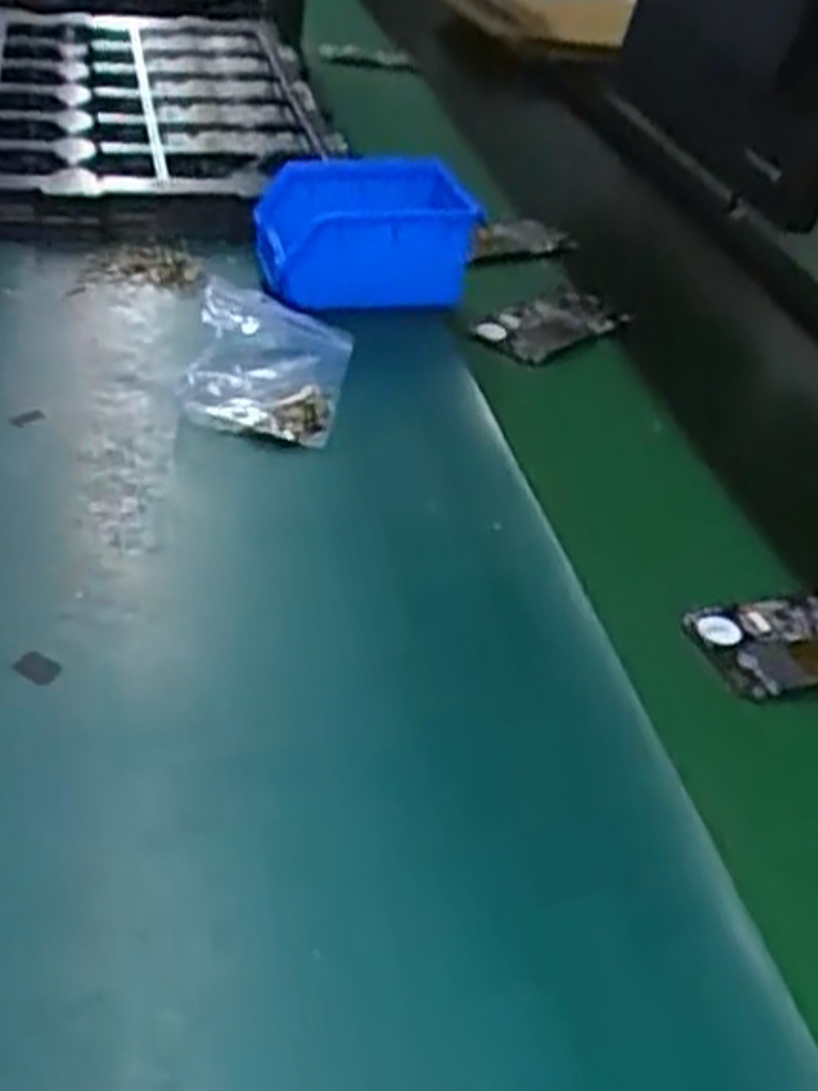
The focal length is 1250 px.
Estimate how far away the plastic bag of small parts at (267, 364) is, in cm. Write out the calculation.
Endpoints: (187, 367), (337, 409)
Physical span ≈ 9.5 cm
Apparent span = √((337 − 187)² + (409 − 367)²) = 156 px
Distance = focal length × physical span / apparent span = 1250 × 9.5 / 156 = 76.1 cm
